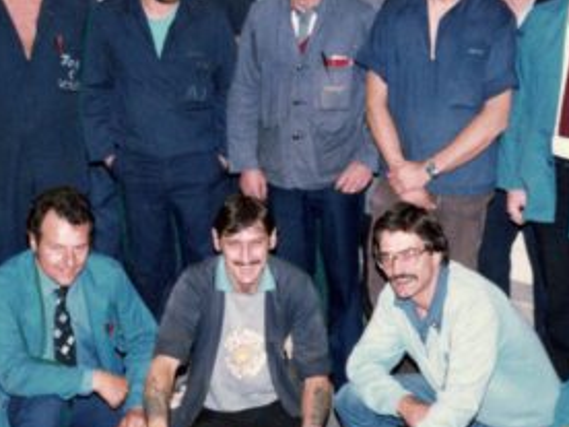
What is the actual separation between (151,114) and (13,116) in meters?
0.51

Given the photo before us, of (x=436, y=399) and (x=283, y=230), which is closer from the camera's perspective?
(x=436, y=399)

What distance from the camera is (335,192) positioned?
556 centimetres

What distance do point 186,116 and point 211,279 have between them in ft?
3.29

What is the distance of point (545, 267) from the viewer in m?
5.24

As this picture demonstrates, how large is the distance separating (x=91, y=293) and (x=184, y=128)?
1014mm

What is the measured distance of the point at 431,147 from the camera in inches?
209

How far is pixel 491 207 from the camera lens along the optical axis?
5.51 metres

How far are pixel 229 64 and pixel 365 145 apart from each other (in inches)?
22.8

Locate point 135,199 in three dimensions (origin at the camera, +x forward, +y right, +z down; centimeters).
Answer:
(572, -56, -5)

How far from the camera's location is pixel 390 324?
15.4 ft

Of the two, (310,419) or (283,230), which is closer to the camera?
(310,419)

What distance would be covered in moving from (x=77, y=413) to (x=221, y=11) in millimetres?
1645

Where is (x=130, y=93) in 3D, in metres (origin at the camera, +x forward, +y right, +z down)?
(5.60, -0.56, -0.44)

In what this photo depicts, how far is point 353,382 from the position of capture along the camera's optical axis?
15.7 ft

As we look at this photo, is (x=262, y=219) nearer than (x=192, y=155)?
Yes

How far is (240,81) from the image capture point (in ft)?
18.2

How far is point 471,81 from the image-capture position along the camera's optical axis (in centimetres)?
521

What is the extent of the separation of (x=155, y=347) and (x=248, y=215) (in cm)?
53

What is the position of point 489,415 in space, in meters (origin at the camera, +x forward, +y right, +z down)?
(4.62, 0.61, 0.60)

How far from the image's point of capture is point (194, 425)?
479 centimetres
